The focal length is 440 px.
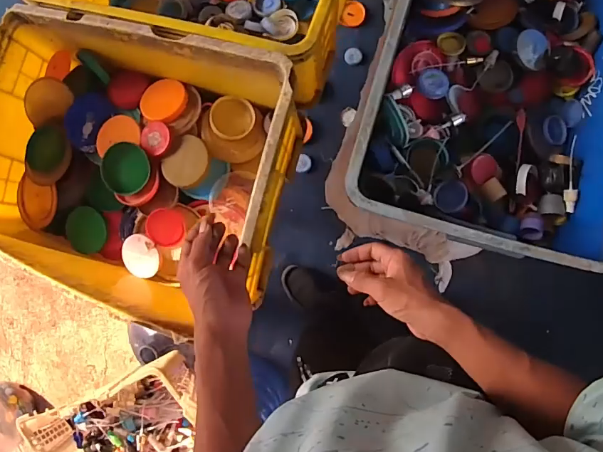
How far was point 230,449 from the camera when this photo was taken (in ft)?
1.348

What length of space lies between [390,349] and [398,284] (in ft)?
0.335

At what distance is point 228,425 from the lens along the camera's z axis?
0.415 meters

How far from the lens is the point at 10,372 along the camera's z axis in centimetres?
158.9

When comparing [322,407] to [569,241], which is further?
[569,241]

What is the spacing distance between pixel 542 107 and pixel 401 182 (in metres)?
0.328

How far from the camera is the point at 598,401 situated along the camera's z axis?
0.300 m

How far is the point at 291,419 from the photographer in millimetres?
399

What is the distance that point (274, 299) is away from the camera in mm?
1378

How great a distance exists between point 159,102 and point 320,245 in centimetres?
72.7

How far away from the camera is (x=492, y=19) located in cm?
72.9

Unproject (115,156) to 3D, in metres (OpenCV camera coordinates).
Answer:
(-0.353, -0.117, 0.764)

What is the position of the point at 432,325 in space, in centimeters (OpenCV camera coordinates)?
(13.2, 10.6, 43.3)

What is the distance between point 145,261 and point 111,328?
2.853 feet

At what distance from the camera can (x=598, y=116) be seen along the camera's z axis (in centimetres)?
64.7

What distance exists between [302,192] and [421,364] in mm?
974

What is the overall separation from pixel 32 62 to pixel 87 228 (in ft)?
1.198

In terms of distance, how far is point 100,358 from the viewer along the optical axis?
146.8 cm

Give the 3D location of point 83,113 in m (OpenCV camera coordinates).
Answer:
(-0.456, -0.209, 0.797)
